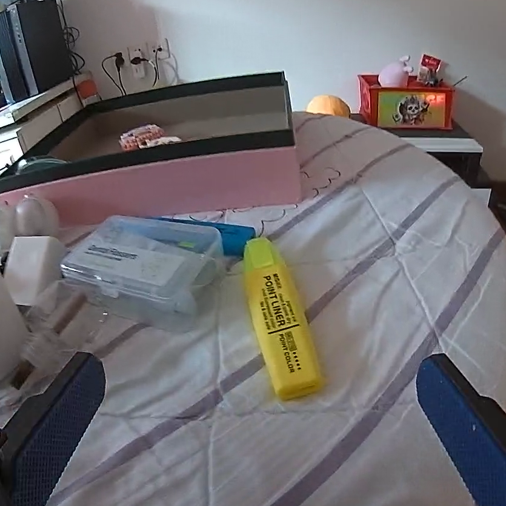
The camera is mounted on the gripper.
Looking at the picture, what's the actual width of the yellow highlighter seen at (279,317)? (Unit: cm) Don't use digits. Three centimetres.
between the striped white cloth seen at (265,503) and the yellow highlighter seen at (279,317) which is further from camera The yellow highlighter.
